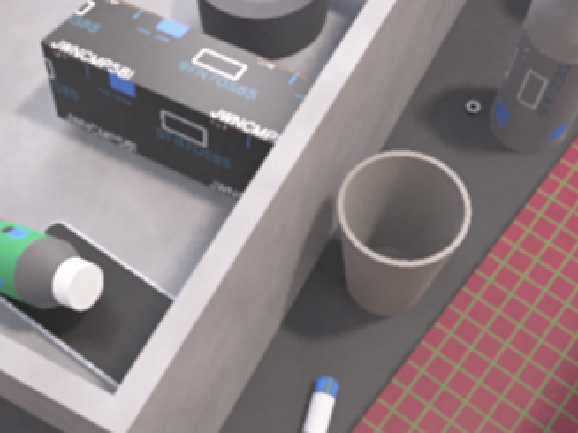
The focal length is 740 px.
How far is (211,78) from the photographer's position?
514 mm

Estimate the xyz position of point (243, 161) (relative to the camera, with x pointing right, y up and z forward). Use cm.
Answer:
(-3.1, 3.7, 50.7)

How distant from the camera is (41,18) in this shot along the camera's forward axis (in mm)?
645

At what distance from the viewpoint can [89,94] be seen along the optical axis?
1.767 feet

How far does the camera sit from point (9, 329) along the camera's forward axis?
0.51 metres

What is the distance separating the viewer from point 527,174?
567mm

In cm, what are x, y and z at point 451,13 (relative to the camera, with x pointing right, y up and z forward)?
(13.1, 16.2, 61.4)

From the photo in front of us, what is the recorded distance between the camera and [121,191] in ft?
1.84

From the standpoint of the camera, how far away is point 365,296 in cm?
48.8

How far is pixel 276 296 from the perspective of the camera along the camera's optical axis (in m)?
0.46

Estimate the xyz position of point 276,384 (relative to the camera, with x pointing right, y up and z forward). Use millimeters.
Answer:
(-8, -112, 488)

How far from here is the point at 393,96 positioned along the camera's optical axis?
53.5cm
